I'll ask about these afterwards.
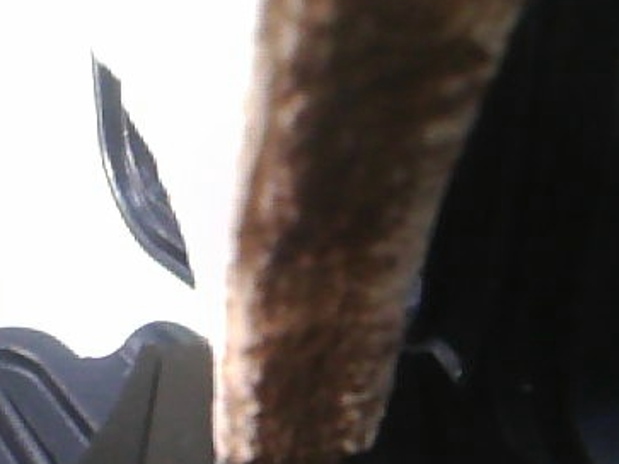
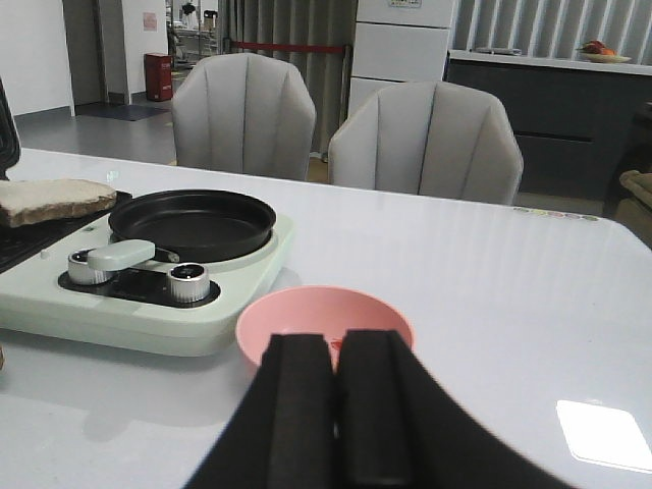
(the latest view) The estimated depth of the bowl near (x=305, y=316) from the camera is 421 mm.
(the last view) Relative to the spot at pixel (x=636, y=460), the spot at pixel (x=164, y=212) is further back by 211 mm.
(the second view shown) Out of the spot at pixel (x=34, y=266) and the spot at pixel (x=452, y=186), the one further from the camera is the spot at pixel (x=452, y=186).
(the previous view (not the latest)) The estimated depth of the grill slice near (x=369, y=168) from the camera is 69 mm.
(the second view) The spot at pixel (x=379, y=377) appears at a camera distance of 97 mm.
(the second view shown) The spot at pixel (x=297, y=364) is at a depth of 100 mm.
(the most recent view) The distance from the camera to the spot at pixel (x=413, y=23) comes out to 2969 mm.
